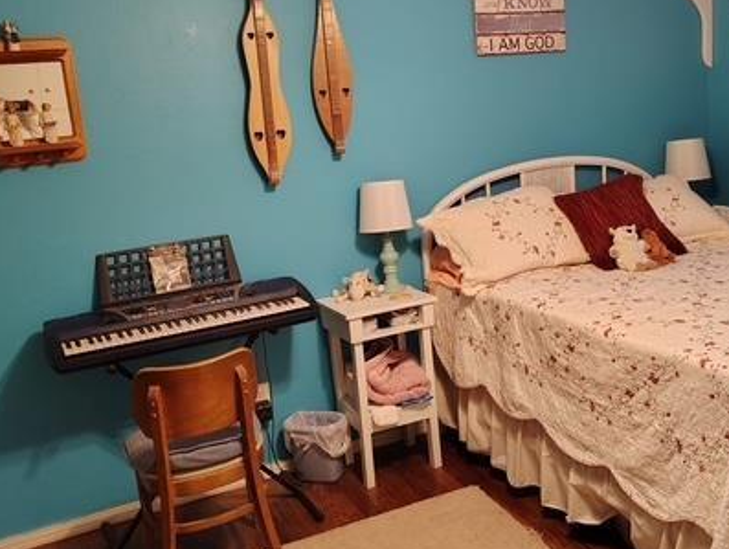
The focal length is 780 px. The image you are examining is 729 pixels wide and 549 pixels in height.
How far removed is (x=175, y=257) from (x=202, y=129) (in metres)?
0.50

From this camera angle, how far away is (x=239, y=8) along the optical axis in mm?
2979

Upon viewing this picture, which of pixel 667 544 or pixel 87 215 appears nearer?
pixel 667 544

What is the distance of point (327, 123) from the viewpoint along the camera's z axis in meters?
3.14

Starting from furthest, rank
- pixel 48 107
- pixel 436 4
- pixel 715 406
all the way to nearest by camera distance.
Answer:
pixel 436 4 → pixel 48 107 → pixel 715 406

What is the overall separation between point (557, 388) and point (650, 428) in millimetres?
448

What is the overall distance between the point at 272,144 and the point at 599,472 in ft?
5.56

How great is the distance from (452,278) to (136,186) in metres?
1.26

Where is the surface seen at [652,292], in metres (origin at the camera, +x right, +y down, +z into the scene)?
(0.99, 0.06, 2.62)

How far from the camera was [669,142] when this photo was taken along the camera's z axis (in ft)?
12.5

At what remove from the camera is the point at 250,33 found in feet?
9.74

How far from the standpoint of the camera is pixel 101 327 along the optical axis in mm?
2703

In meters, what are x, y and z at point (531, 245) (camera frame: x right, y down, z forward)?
(0.67, -0.12, 3.08)

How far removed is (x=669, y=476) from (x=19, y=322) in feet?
7.27

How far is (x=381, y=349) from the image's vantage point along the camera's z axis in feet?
11.1

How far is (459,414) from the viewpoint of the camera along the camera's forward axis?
128 inches

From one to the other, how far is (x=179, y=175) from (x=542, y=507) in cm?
180

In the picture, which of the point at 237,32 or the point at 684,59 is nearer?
the point at 237,32

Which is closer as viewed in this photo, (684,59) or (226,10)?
(226,10)

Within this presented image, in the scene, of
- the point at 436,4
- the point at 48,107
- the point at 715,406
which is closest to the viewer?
the point at 715,406

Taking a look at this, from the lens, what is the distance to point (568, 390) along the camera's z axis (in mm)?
2482

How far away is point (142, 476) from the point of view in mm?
2521

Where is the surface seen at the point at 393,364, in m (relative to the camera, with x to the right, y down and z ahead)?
(0.12, 0.36, 3.19)
